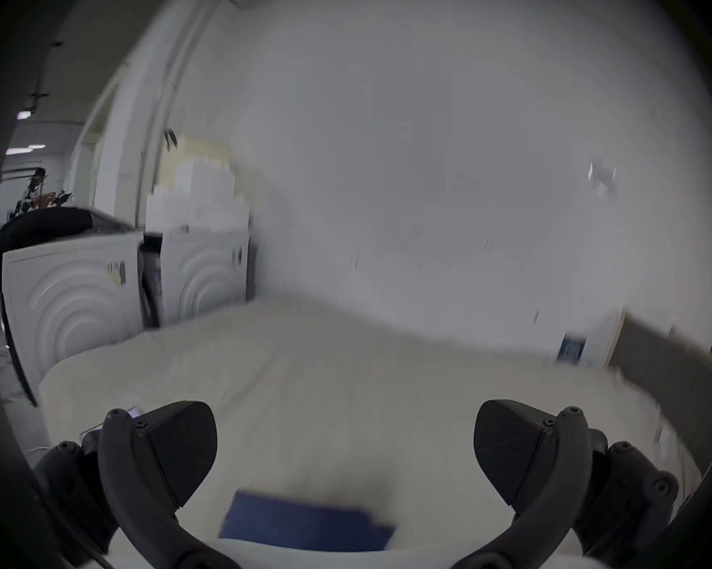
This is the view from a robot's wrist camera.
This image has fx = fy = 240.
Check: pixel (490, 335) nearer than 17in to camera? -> Nope
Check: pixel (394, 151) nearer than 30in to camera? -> Nope
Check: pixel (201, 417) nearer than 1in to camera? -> Nope
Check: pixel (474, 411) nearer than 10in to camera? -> Nope
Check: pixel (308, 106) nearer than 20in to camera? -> Nope
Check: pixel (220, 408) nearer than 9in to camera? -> Nope
